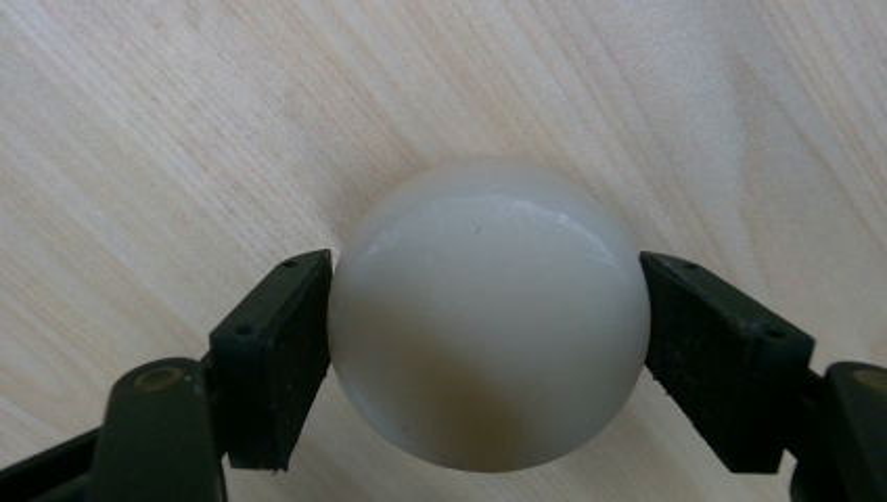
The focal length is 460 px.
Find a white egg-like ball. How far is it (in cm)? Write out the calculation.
Position in the image: (490, 304)
Edges: (331, 301), (646, 329)
Apparent size = √((646 − 331)² + (329 − 301)²) = 316 px
Real size ≈ 5.6 cm
Distance from the camera = focal length × real size ÷ apparent size = 460 × 5.6 ÷ 316 = 8.2 cm
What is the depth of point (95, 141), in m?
0.113
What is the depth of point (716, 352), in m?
0.071
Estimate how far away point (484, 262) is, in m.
0.073
